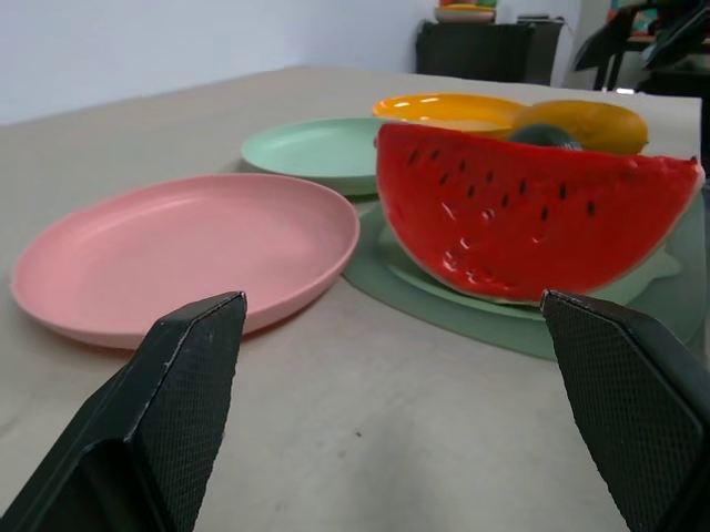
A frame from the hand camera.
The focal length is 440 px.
(1) Say the depth of the spot at [14, 353].
Solution: 20.2 centimeters, roughly.
(2) How far back is the spot at [590, 208] relative to the spot at [412, 512], as seen by the camera?
Solution: Roughly 4.5 centimeters farther from the camera.
(3) Work out how far the spot at [112, 306] is from the camera's viewpoint.
Solution: Its depth is about 22.6 centimeters.
(4) Tell me the distance from the camera to the spot at [381, 362].
Solution: Its depth is about 19.7 centimeters.
(5) Please report the distance between the lens and the spot at [652, 182].
Solution: Estimated at 16.7 centimeters.
